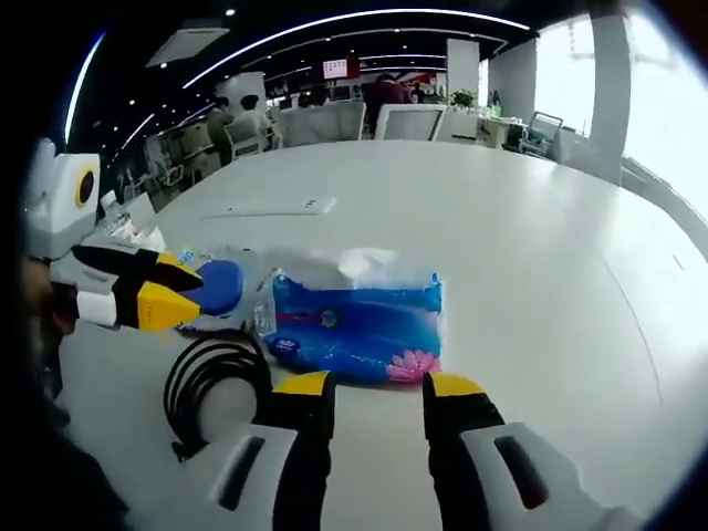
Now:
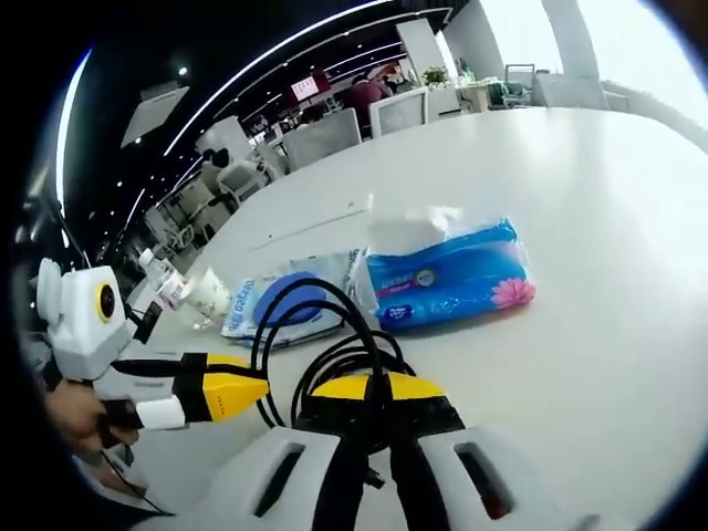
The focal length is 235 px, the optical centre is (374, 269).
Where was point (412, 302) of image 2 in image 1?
[303, 340]
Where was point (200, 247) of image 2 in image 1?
[184, 190]
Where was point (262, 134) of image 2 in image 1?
[280, 99]
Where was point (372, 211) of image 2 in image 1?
[324, 218]
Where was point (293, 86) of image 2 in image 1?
[325, 63]
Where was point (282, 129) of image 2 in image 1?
[300, 101]
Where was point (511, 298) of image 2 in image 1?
[410, 374]
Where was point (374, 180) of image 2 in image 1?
[347, 184]
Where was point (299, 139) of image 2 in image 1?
[301, 118]
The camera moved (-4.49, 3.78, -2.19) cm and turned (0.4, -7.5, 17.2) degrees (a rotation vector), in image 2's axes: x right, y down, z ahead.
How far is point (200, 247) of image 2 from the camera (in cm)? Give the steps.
Match in image 1: (184, 190)
Lens distortion: too large to triangulate
Estimated depth ≈ 368.2 cm
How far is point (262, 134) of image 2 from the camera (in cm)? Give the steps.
Match in image 1: (280, 99)
Lens distortion: too large to triangulate
Estimated depth ≈ 323.3 cm
